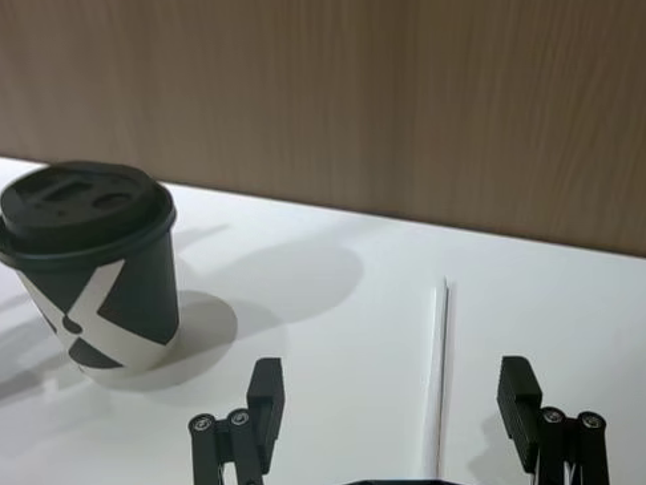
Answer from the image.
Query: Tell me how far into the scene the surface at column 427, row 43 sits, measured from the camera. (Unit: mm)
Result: 370 mm
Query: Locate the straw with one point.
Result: column 440, row 371
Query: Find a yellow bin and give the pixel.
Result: I can't answer that: there isn't a yellow bin in the photo.
